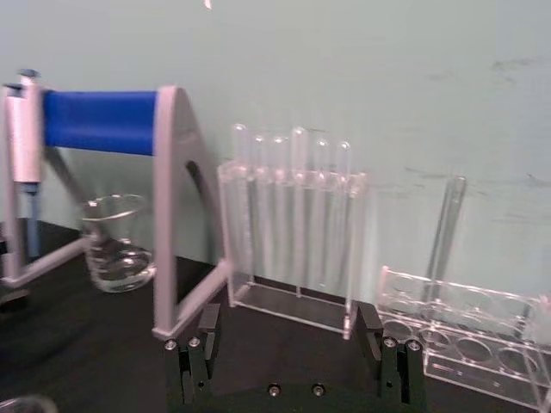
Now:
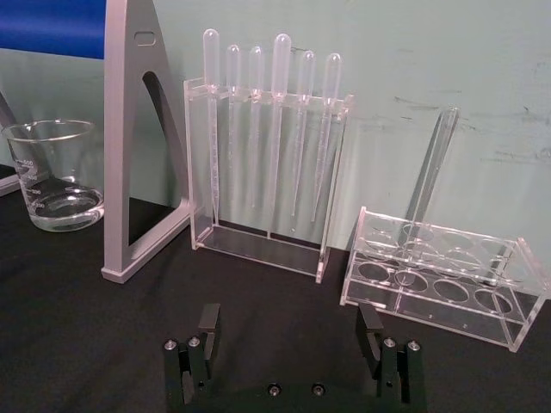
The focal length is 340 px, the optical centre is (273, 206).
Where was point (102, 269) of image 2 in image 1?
[153, 330]
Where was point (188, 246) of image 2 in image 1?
[227, 304]
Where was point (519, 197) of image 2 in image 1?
[536, 256]
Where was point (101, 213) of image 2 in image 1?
[151, 274]
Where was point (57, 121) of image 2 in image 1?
[115, 196]
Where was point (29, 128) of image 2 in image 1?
[92, 204]
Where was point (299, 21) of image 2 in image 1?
[314, 108]
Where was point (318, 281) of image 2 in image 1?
[346, 337]
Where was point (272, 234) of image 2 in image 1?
[303, 290]
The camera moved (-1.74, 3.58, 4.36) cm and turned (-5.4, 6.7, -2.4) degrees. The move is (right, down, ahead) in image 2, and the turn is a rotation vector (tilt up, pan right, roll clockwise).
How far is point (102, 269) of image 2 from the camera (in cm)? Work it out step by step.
In image 1: (153, 330)
Lens distortion: small
Corrected for the turn = (153, 330) rotated by (5.4, -6.7, 2.4) degrees = (106, 294)
Shift in y = 294 - 269 = 25 px
Pixels from centre = 294 - 206 = 88 px
Depth = (focal length × move down - pixels from centre × move ahead) / shift = (340 × 3.58 - 88 × 4.36) / 25 = (1217.2 - 383.68) / 25 = 833.52 / 25 = 33.3 cm
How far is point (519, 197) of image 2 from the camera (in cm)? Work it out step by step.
In image 1: (536, 256)
Lens distortion: small
Corrected for the turn = (536, 256) rotated by (5.4, -6.7, 2.4) degrees = (474, 230)
Shift in x = 474 - 519 = -45 px
Pixels from centre = 474 - 273 = 201 px
Depth = (focal length × move right - pixels from centre × move ahead) / shift = (340 × (-1.74) - 201 × 4.36) / (-45) = (-591.6 - 876.36) / (-45) = -1467.96 / (-45) = 32.6 cm
